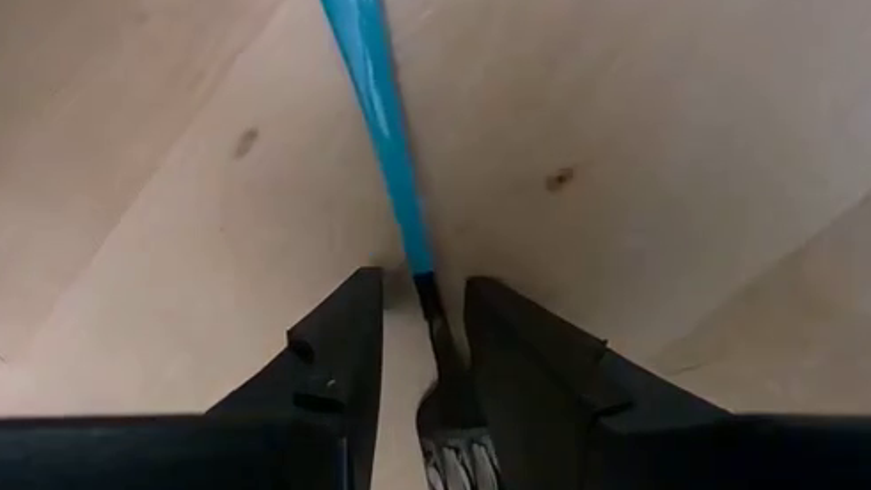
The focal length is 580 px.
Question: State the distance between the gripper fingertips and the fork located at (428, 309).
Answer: The fork located at (428, 309) is 0.008 m away.

